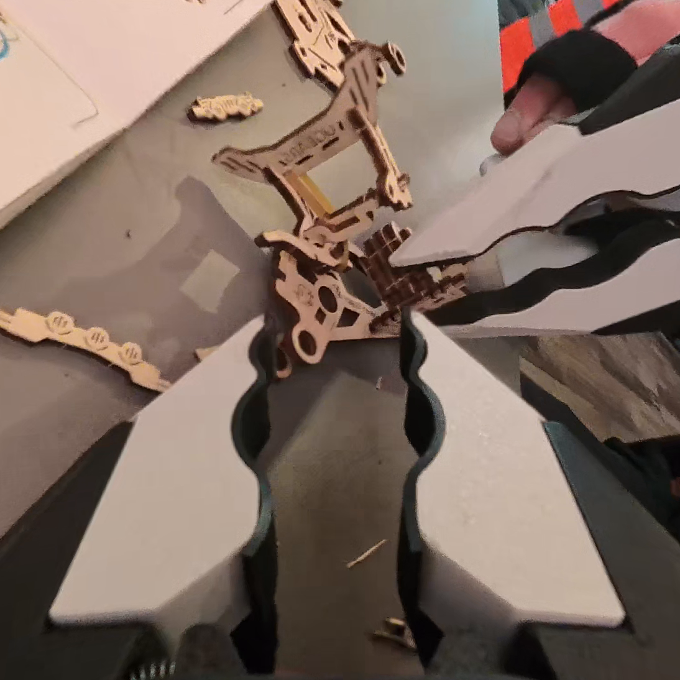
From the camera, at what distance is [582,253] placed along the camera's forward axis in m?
0.191

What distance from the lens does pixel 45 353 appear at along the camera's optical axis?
0.115 metres

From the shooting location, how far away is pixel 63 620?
59 mm

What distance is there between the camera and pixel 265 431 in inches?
4.27

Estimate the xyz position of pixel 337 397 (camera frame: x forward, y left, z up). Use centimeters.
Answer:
(17.7, 0.1, -2.2)

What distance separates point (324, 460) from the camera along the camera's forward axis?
16.5 cm

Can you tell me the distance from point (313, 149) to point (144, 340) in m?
0.071

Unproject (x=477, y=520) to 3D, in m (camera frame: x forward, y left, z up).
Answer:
(0.072, -0.020, -0.027)

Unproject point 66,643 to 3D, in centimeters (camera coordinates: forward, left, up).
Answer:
(5.7, 3.2, -3.6)

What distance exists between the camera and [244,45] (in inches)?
7.58

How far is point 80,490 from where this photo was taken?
0.254ft

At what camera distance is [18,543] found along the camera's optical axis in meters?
0.069

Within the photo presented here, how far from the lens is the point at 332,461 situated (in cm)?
16.7
